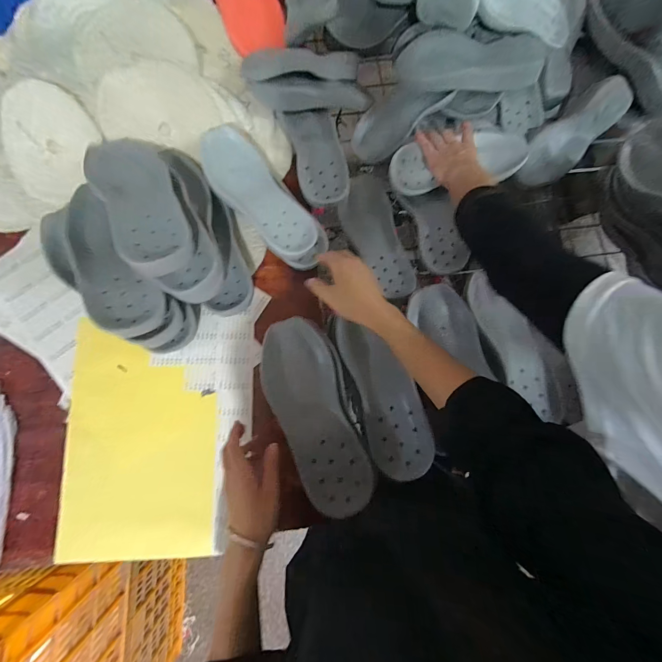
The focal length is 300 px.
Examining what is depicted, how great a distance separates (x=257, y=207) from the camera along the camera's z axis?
52.0cm

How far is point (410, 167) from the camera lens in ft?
1.891

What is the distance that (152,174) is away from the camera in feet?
1.510

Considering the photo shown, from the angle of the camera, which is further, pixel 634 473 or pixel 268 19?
pixel 268 19

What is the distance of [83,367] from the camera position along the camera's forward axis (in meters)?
0.515

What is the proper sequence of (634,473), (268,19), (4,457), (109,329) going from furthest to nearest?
1. (268,19)
2. (4,457)
3. (109,329)
4. (634,473)

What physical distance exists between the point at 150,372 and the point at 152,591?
3.041 feet

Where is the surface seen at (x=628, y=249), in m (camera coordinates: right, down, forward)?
(0.601, -0.165, 0.597)

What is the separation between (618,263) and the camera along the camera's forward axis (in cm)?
62.1

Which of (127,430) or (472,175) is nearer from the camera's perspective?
(472,175)

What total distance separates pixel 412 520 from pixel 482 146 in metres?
0.686

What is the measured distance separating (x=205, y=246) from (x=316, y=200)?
9.21 inches

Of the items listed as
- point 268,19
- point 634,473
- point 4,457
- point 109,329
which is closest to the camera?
point 634,473

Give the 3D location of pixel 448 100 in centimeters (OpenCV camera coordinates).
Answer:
(23.7, -46.6, 59.8)

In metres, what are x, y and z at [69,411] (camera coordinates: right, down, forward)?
(-0.453, 0.139, 0.513)

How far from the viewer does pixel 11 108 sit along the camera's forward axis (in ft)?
1.687

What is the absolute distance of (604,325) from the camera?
0.250 meters

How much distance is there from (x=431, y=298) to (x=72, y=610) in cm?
103.2

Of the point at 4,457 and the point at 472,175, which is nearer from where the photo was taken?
the point at 472,175

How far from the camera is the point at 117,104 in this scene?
19.17 inches

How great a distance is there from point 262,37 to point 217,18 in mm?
99

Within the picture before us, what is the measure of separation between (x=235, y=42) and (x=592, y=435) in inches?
34.27

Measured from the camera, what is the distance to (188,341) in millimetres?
527
